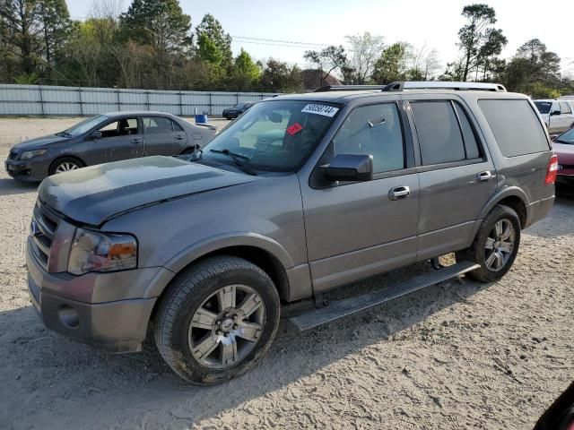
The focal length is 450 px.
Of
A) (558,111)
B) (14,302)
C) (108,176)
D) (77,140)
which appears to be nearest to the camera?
(108,176)

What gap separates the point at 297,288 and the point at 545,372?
73.6 inches

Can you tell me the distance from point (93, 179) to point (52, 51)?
59.2 metres

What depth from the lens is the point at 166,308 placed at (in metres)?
2.73

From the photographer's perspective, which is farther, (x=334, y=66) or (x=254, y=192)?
(x=334, y=66)

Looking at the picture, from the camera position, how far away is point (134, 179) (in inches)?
126

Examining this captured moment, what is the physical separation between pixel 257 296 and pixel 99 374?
1246 mm

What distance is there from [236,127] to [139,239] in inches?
74.2

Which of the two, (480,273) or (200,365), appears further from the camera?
(480,273)

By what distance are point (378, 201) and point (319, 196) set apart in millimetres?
567

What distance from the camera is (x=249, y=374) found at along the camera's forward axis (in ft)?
10.4

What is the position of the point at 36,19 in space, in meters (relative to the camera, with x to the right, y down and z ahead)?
(-28.68, -22.42, 51.69)

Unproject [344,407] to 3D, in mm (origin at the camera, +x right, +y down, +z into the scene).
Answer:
(364, 1209, 2840)

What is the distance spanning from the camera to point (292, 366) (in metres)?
3.27

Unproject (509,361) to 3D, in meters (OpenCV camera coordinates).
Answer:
(1.65, 1.09, 3.35)

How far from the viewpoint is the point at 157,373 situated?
10.4ft

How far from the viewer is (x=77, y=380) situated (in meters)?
3.06

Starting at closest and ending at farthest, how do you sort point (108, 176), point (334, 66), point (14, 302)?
point (108, 176) < point (14, 302) < point (334, 66)

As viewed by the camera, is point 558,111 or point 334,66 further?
point 334,66

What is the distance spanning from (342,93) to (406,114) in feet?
1.88

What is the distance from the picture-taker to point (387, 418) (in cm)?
274

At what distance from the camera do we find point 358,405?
2859mm

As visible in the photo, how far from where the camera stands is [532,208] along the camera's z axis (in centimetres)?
495
